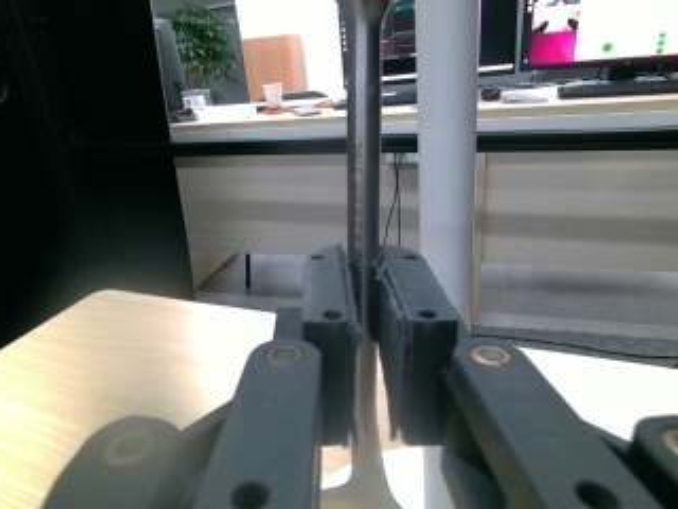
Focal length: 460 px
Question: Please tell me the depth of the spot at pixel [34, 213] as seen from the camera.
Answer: 135.5cm

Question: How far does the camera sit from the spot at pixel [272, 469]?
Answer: 4.8cm

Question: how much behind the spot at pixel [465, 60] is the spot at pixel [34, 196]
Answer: 120.8cm

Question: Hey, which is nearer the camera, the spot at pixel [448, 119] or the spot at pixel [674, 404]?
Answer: The spot at pixel [448, 119]

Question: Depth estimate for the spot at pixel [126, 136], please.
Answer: 126.5cm

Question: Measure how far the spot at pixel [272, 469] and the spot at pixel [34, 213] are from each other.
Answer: 160.6cm

